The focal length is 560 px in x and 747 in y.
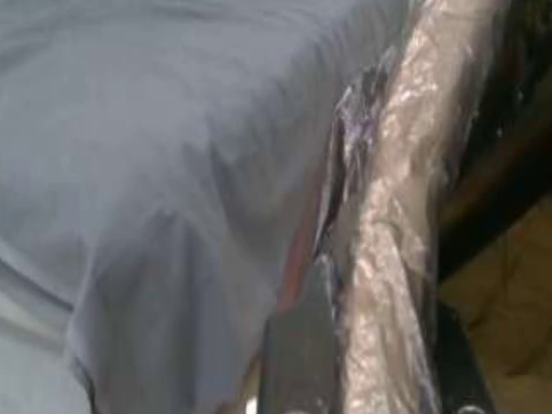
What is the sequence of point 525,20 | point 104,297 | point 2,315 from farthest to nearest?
point 2,315 > point 104,297 > point 525,20

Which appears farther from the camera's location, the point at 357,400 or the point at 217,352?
the point at 217,352

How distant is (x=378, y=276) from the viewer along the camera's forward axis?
0.349 feet

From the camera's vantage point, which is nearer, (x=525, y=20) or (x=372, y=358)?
(x=372, y=358)

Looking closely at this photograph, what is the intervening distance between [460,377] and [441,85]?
0.152ft

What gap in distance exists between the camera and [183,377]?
18.47 inches

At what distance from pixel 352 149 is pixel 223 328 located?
0.351 metres

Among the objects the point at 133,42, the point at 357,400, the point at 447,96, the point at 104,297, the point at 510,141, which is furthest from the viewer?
the point at 133,42

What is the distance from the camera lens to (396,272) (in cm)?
10.6

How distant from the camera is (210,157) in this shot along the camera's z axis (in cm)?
48.5

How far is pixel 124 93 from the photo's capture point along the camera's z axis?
0.538 meters

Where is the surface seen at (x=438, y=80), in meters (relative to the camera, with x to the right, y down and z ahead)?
(0.035, -0.020, 0.121)

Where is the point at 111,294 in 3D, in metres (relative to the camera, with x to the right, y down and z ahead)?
(-0.115, 0.047, 0.401)

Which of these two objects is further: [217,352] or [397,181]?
[217,352]

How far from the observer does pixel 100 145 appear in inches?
18.03

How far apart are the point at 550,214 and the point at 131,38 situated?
0.541 meters

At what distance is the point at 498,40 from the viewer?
132 mm

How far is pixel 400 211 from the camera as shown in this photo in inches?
4.36

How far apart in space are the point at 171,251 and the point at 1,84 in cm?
25.3

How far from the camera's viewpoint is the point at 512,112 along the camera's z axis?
16.5cm

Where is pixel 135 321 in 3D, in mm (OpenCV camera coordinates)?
(-103, 65, 420)

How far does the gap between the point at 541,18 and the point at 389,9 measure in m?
0.740

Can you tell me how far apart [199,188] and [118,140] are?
2.76 inches
